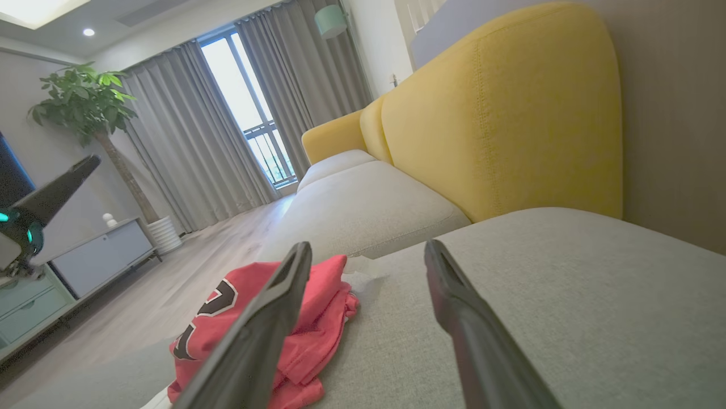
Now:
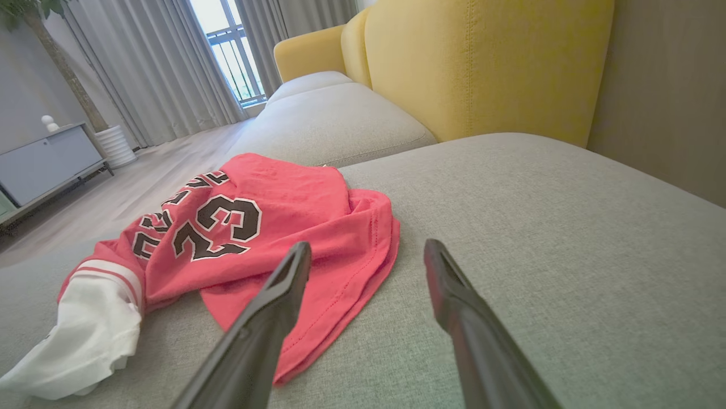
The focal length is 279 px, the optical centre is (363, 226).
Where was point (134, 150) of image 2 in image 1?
[180, 236]
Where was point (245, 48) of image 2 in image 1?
[276, 139]
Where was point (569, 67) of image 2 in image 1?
[587, 137]
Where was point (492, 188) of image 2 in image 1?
[538, 286]
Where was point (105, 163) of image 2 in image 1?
[155, 251]
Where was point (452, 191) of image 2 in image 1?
[497, 291]
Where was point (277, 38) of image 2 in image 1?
[303, 128]
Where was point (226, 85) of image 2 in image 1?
[261, 171]
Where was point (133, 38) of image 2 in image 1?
[182, 142]
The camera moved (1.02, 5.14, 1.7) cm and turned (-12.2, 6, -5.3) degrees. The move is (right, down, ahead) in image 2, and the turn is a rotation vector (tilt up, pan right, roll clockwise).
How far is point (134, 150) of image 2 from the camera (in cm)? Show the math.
Same point in image 1: (180, 236)
Lens distortion: small
With the camera's turn undone = (180, 236) rotated by (12.2, -6, 5.3) degrees = (133, 154)
Parallax in y = 154 - 150 = 4 px, too small to triangulate
Estimated depth ≈ 324.3 cm
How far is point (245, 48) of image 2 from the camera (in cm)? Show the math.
Same point in image 1: (276, 139)
Lens distortion: small
With the camera's turn undone = (276, 139) rotated by (12.2, -6, 5.3) degrees = (244, 52)
Parallax in y = 52 - 48 = 4 px, too small to triangulate
Estimated depth ≈ 314.8 cm
